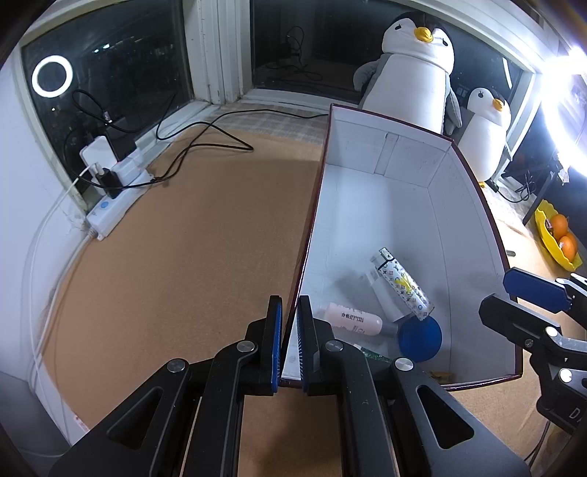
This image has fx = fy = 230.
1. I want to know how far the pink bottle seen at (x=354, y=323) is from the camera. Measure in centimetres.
19.0
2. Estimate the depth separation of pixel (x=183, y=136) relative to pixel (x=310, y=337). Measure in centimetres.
30.1
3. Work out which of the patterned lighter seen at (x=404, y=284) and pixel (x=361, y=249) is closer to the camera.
patterned lighter seen at (x=404, y=284)
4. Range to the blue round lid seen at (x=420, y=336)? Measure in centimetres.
18.4
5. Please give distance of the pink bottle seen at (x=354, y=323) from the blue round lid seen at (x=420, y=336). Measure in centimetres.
7.4
